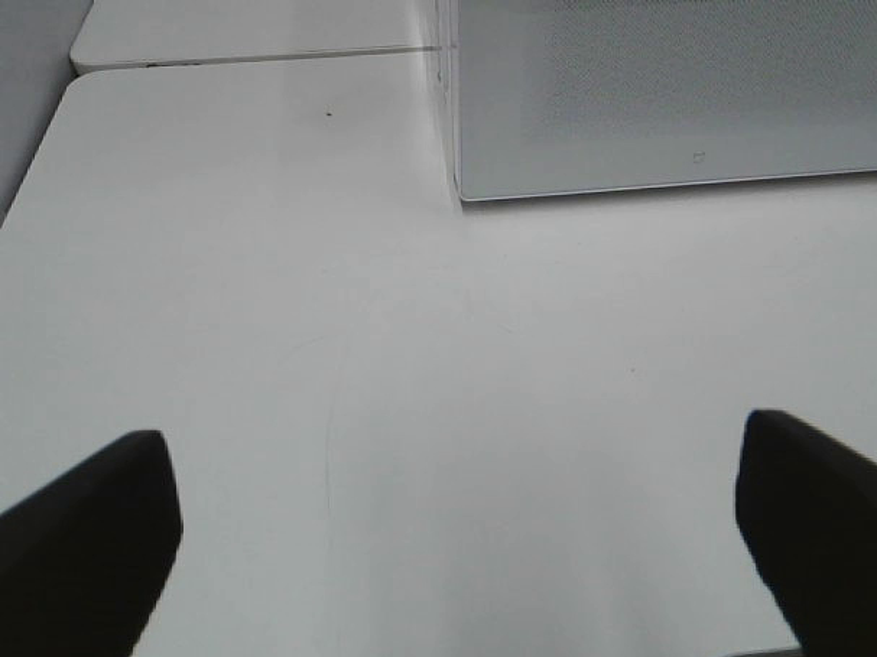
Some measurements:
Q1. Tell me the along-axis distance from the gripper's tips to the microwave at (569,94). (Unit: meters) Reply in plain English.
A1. The microwave: 0.394 metres.

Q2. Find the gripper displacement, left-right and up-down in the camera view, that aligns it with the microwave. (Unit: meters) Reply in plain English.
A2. 0.079 metres right and 0.041 metres up to line up with the microwave.

